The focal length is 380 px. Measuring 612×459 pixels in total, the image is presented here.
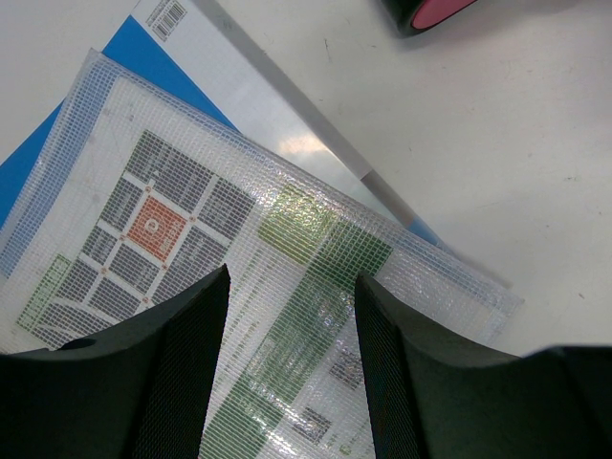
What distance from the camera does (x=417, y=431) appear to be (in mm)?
68

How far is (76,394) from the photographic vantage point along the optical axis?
2.10 inches

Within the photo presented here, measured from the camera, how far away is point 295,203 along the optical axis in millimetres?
237

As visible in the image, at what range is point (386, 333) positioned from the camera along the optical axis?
9.0 cm

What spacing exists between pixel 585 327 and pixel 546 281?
39 mm

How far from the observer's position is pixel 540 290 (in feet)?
0.80

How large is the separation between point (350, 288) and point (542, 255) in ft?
0.43

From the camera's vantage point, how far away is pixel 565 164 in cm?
24.2

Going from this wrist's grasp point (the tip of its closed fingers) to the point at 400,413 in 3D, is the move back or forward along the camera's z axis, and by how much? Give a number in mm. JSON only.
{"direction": "back", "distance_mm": 72}

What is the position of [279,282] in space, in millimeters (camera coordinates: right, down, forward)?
(-16, 33, 241)

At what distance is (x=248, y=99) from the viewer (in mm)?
240

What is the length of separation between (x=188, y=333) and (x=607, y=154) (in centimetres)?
27.8

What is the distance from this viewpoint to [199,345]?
11.1 cm

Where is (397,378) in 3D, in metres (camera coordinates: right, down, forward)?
(0.020, 0.031, 0.079)

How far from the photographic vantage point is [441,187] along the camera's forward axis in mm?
248

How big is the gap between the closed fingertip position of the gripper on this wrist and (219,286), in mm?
28

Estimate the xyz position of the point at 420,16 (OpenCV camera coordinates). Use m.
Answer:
(0.066, -0.123, 0.211)

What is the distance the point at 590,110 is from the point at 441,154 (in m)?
0.10

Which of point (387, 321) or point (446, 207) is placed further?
point (446, 207)

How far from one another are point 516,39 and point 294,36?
0.15 m

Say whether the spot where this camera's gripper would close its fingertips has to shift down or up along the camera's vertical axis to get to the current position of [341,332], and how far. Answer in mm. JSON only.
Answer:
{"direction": "down", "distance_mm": 46}

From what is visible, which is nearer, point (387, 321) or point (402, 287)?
point (387, 321)

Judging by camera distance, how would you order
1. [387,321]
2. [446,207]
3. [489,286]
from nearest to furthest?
[387,321]
[489,286]
[446,207]

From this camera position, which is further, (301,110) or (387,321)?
(301,110)

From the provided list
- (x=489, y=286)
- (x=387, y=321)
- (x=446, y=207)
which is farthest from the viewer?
(x=446, y=207)

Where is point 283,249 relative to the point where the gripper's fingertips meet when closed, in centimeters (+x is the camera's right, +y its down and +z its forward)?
(-0.8, -0.7, 9.0)

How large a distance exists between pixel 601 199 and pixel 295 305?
0.693 feet
